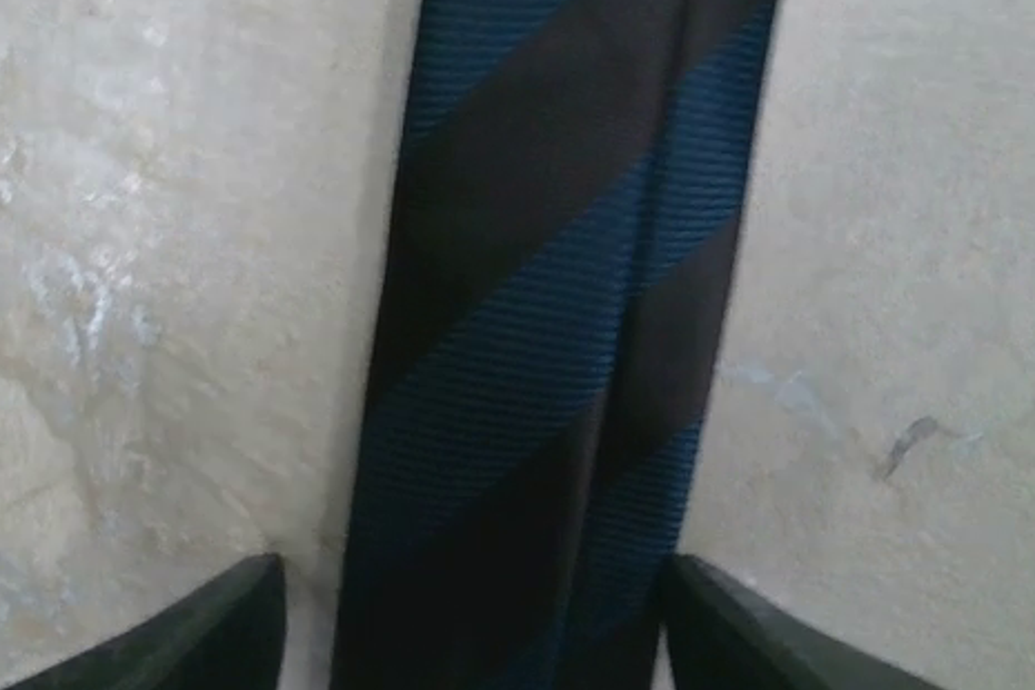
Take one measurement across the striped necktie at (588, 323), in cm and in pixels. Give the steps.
True size ≈ 4.9 cm
Edges: (384, 291), (714, 343)
Size in pixels = √((714 − 384)² + (343 − 291)²) = 334 px
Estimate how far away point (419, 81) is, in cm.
13.4
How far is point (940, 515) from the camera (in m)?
0.151
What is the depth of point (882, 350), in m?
0.145
